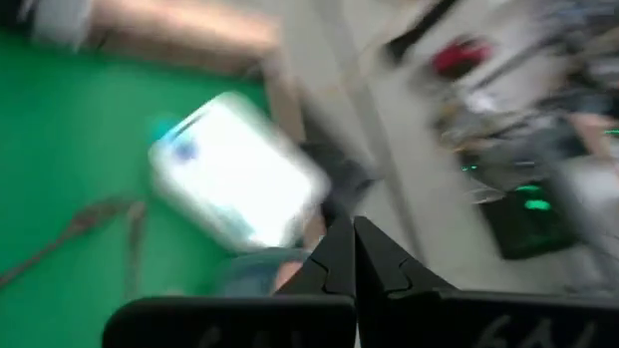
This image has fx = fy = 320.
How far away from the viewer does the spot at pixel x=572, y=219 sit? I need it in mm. The depth is 2070 mm.
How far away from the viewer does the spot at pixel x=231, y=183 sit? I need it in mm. The depth is 441 mm.
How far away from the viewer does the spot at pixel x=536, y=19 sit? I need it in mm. The depth is 3774 mm.
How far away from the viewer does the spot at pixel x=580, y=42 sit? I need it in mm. The depth is 2246 mm.
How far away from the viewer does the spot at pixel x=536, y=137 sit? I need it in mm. The depth is 2386 mm.
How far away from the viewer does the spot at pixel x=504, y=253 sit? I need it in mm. The depth is 2356 mm.
